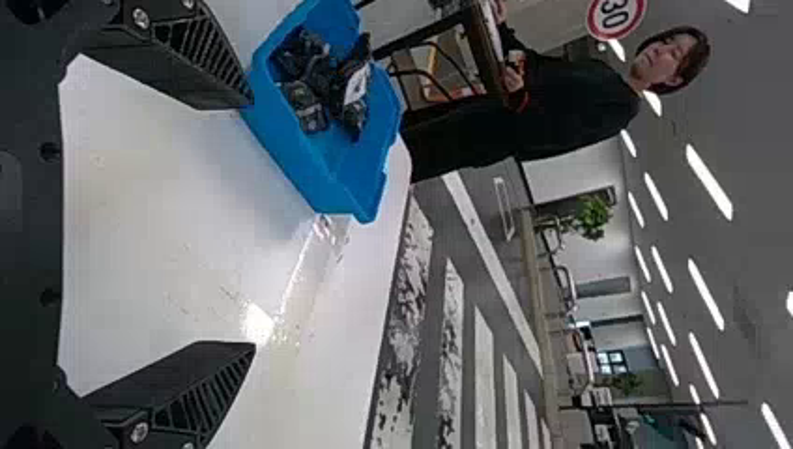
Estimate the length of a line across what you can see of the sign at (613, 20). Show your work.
True span ≈ 39.1 cm
Endpoints: (588, 20), (640, 20)
Apparent span = 640 − 588 = 52 px
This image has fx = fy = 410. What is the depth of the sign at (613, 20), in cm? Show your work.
Depth = focal length × true span / apparent span = 410 × 39.1 / 52 = 308.3 cm
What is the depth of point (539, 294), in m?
7.368
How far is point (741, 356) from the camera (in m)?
5.324
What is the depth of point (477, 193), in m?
5.185
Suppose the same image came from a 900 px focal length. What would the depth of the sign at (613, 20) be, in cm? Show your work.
Depth = focal length × true span / apparent span = 900 × 39.1 / 52 = 676.7 cm
